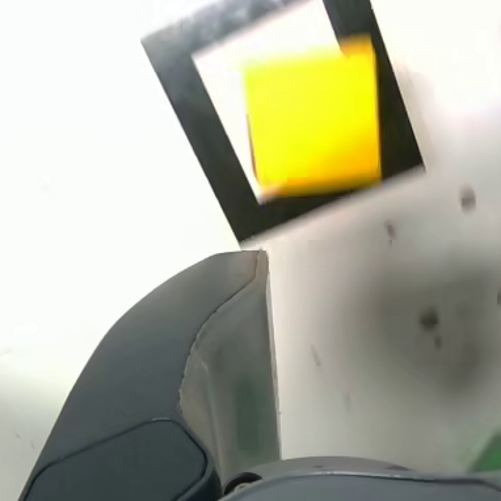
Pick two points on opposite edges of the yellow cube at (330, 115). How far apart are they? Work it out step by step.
Actual size ≈ 4.7 cm
Edges: (250, 124), (376, 110)
Size in the image = √((376 - 250)² + (124 - 110)²) = 127 px
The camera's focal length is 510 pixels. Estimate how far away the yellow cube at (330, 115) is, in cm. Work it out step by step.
Distance = focal length × actual size / size in the image = 510 × 4.7 / 127 = 18.9 cm
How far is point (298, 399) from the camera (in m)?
0.299
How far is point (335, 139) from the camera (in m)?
0.193
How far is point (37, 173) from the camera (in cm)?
25.6
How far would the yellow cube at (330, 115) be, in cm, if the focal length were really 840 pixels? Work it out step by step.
Distance = focal length × actual size / size in the image = 840 × 4.7 / 127 = 31.1 cm
